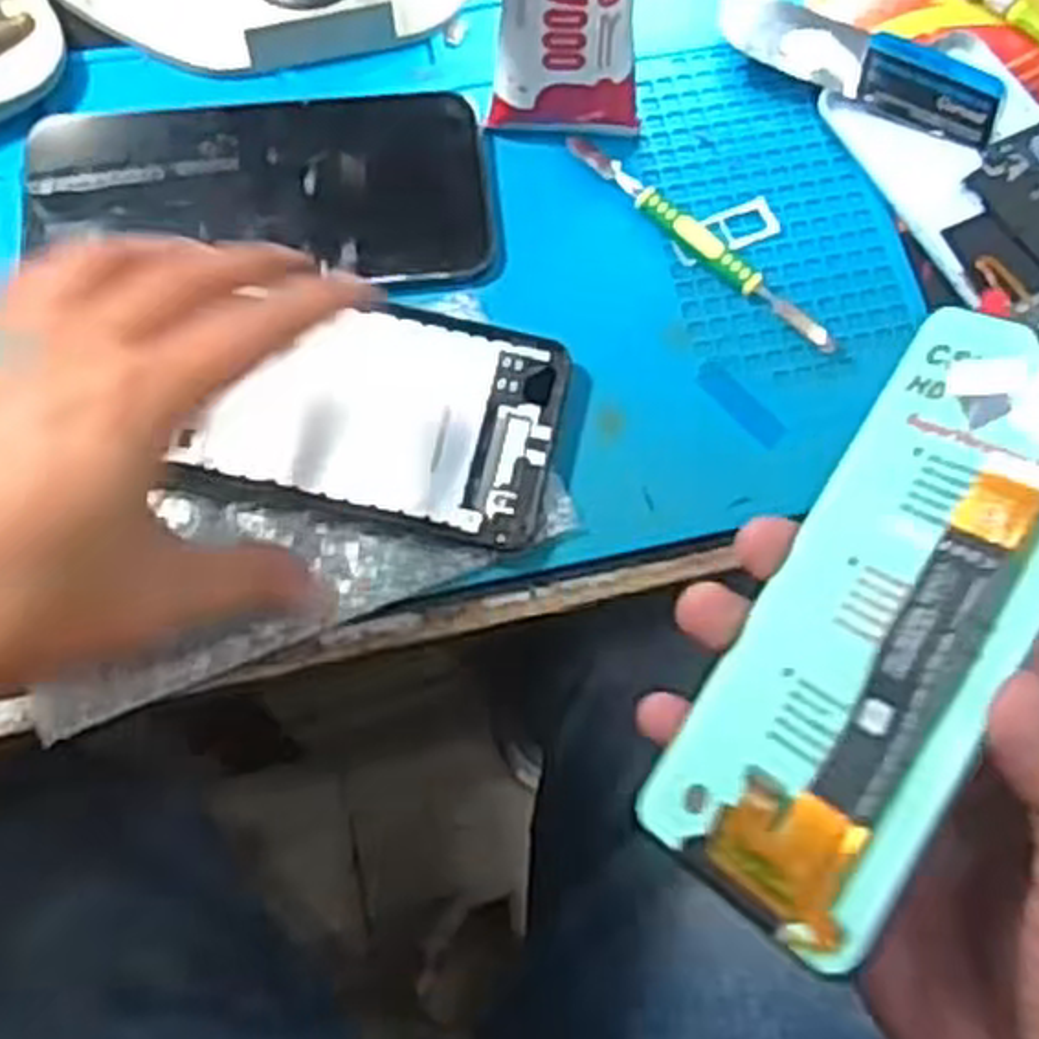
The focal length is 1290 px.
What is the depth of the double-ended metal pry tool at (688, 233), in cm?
46.2
